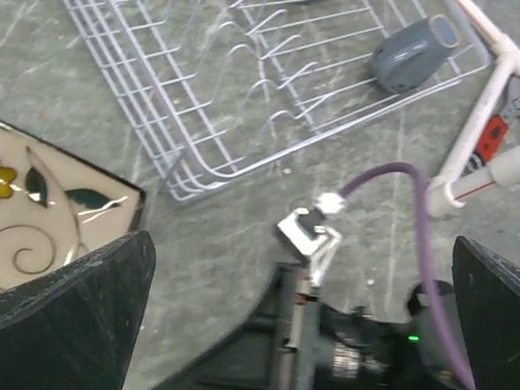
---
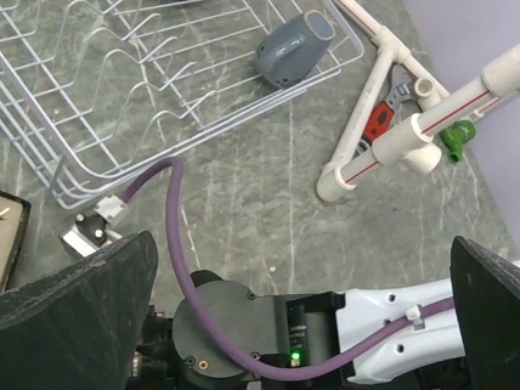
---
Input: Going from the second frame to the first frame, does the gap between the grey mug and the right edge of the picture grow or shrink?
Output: shrink
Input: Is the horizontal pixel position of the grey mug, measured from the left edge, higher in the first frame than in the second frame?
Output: yes
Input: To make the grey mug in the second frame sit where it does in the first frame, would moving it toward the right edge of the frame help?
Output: yes
